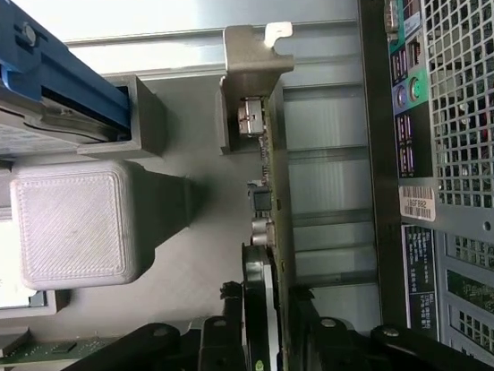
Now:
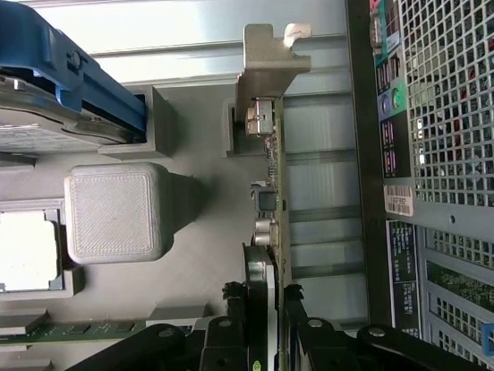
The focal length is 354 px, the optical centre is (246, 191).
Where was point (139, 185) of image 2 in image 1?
[104, 192]
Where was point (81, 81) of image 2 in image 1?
[38, 62]
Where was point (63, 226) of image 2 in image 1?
hidden
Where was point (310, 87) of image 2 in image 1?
[316, 78]
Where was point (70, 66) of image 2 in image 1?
[20, 42]
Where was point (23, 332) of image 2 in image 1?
[0, 354]
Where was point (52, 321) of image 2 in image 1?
[34, 340]
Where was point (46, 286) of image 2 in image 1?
[25, 302]
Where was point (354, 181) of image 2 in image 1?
[365, 181]
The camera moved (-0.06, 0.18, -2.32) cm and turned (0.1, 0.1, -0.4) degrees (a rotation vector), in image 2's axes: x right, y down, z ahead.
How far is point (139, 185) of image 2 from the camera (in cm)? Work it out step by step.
In image 1: (104, 192)
Lens distortion: small
Corrected for the turn = (104, 192) rotated by (-0.1, -0.1, 0.4) degrees = (103, 192)
Disparity in x = 103 - 139 = -36 px
Pixels from centre = 103 - 246 = -143 px
Depth = (focal length * move right - pixels from centre * move ahead) / disparity = (354 * (-0.06) - (-143) * (-2.32)) / (-36) = (-21.24 - 331.76) / (-36) = -353 / (-36) = 9.8 cm
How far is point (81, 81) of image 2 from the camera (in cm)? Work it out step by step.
In image 1: (38, 62)
Lens distortion: small
Corrected for the turn = (38, 62) rotated by (-0.1, -0.1, 0.4) degrees = (38, 61)
Disparity in x = 38 - 81 = -43 px
Pixels from centre = 38 - 246 = -208 px
Depth = (focal length * move right - pixels from centre * move ahead) / disparity = (354 * (-0.06) - (-208) * (-2.32)) / (-43) = (-21.24 - 482.56) / (-43) = -503.8 / (-43) = 11.7 cm
